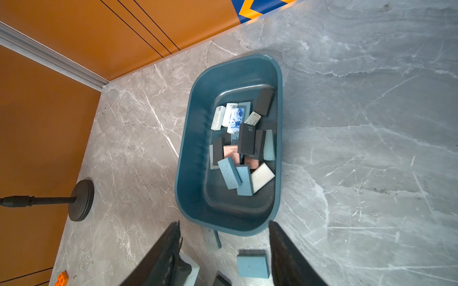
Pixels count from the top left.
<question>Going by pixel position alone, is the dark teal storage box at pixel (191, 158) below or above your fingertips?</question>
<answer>above</answer>
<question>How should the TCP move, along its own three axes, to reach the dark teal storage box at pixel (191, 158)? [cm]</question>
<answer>left by 6.1 / down by 6.9 / forward by 18.1</answer>
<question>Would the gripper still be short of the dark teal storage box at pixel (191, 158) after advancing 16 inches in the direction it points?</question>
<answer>no</answer>
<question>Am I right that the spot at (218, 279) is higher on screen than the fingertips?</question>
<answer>no</answer>
